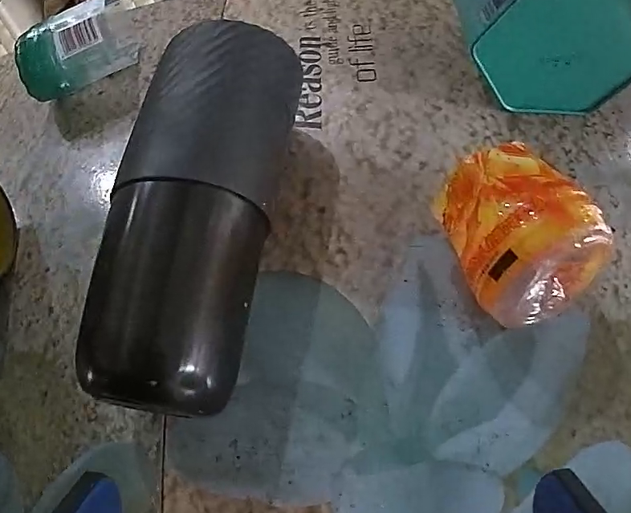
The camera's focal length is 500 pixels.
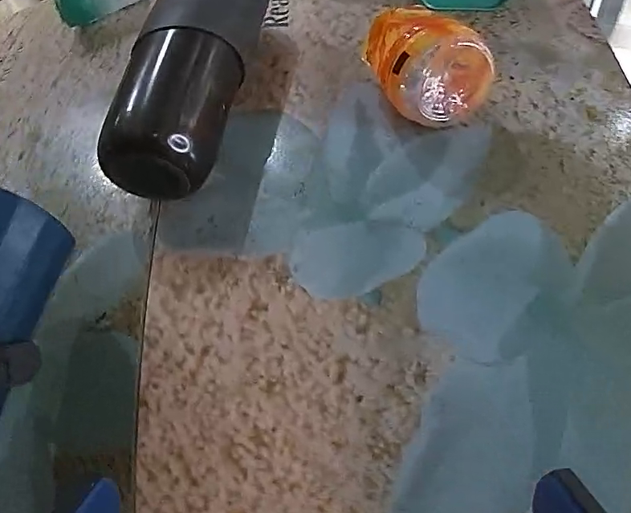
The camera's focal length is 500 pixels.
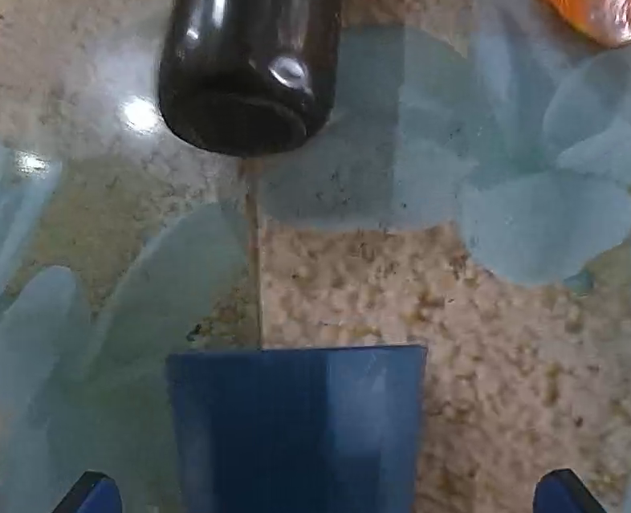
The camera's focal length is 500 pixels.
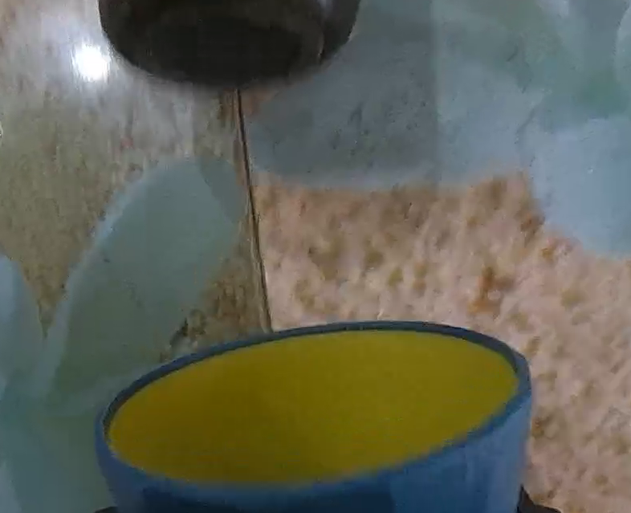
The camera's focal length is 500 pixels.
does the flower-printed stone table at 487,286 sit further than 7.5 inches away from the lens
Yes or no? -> No
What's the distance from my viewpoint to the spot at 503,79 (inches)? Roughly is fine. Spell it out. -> Five inches
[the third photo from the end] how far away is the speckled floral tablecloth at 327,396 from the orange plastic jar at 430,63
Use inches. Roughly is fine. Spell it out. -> Seven inches
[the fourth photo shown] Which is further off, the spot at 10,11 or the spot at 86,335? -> The spot at 10,11
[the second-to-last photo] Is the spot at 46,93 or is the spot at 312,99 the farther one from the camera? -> The spot at 46,93
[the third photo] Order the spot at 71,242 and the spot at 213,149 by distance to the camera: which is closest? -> The spot at 213,149
